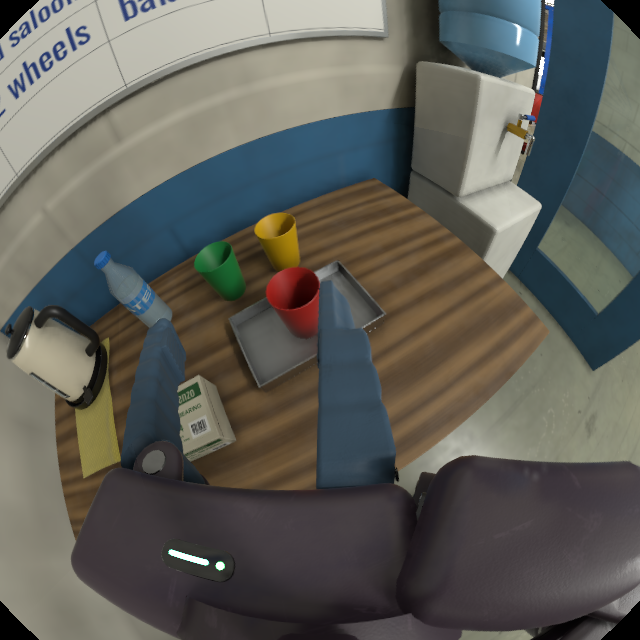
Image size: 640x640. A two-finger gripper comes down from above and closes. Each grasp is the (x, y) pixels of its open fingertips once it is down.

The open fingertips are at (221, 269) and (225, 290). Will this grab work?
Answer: Yes

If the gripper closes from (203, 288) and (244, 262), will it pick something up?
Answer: Yes

